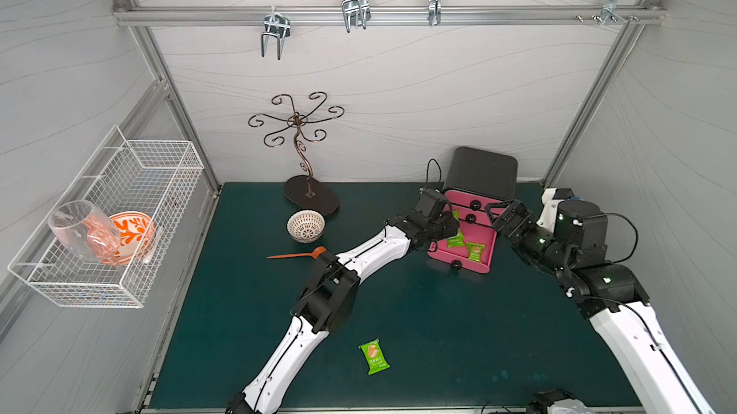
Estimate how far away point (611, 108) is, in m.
0.967
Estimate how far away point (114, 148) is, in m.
0.756
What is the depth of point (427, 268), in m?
1.067
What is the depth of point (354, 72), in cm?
95.8
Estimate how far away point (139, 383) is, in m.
0.862
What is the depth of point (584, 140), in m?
1.100
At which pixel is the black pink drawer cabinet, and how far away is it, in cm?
(479, 179), 104.3 cm
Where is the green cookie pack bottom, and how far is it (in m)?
(372, 352), 0.856 m
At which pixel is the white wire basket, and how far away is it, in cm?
(105, 242), 56.1 cm
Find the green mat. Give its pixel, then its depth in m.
(409, 338), 0.894 m
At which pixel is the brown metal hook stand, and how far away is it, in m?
(310, 193), 1.191 m
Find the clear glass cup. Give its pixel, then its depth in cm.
(96, 239), 56.0 cm
